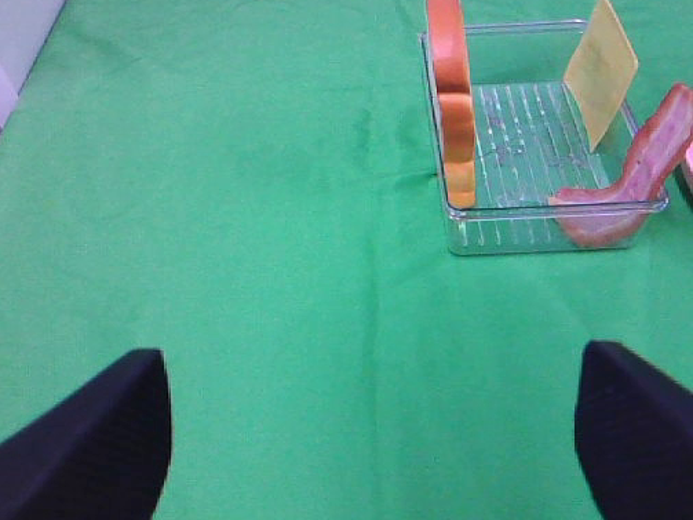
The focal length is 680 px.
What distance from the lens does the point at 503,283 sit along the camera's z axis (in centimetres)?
42.9

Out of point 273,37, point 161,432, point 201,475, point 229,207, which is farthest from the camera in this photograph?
point 273,37

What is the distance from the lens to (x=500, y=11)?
1.983 feet

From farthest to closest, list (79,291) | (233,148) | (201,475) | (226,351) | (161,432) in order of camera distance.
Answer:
(233,148) → (79,291) → (226,351) → (201,475) → (161,432)

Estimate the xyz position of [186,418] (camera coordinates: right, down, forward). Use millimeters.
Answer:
(-88, 87, 387)

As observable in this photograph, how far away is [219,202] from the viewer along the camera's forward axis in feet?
1.581

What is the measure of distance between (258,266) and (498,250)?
0.157m

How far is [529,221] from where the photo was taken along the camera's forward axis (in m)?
0.422

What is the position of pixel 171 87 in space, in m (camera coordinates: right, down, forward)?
(-0.144, -0.142, 0.560)

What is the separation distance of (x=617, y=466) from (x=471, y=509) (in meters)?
0.263

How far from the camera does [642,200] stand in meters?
0.409

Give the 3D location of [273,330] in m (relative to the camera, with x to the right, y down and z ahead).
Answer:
(-0.044, 0.042, 0.418)

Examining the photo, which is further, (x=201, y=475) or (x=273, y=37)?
(x=273, y=37)

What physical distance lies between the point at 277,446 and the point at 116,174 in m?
0.244

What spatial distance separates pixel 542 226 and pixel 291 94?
9.38 inches

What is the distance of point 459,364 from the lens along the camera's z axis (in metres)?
0.397

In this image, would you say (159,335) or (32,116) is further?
(32,116)

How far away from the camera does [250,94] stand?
55.1cm

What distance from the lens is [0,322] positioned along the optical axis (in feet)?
1.415

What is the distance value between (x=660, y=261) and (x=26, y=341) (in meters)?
0.395

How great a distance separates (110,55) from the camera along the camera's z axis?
589mm

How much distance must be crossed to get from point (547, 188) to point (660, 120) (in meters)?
0.093

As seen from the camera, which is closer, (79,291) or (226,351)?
(226,351)
